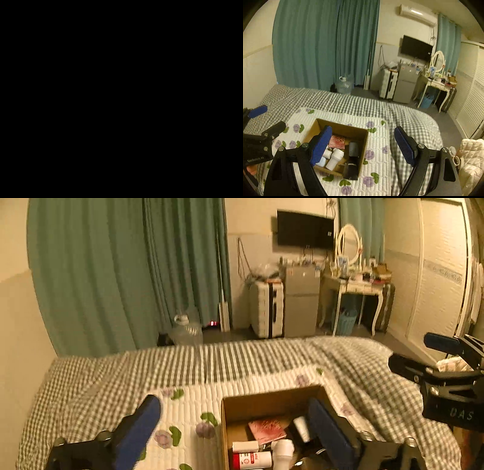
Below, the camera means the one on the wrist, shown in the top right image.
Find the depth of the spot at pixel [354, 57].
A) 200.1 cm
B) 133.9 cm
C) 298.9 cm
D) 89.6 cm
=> A
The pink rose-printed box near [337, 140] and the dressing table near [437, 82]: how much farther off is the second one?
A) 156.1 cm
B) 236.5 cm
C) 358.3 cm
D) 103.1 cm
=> D
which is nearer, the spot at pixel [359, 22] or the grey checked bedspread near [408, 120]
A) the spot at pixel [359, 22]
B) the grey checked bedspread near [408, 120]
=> B
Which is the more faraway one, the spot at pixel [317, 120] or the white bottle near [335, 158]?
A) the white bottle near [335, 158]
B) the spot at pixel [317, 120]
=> B
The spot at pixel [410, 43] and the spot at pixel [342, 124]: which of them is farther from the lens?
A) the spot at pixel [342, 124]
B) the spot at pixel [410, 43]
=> B
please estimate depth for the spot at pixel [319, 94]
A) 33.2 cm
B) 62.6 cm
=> B
